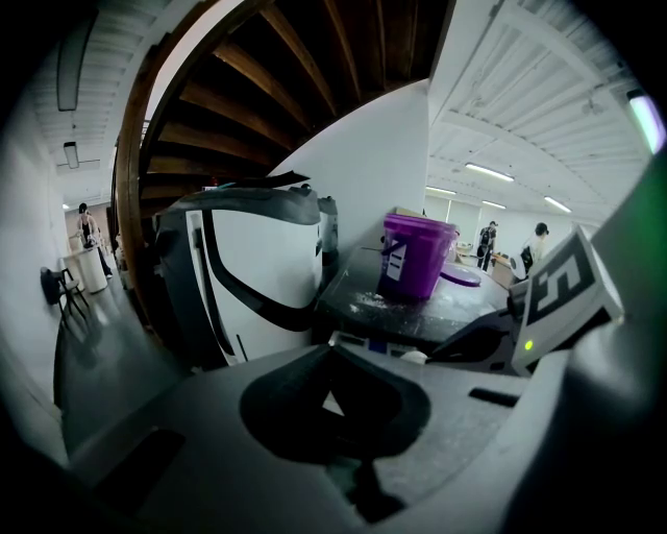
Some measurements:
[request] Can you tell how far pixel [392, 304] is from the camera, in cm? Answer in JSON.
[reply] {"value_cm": 28.5}
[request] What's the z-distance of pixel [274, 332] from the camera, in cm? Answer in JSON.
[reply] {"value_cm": 48.9}
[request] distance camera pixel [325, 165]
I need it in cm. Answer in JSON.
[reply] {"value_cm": 138.6}
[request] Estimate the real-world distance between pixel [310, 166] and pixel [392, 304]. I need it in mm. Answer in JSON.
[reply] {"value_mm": 1605}
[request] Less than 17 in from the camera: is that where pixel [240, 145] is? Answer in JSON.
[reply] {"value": false}
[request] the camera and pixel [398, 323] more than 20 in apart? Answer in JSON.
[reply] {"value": false}
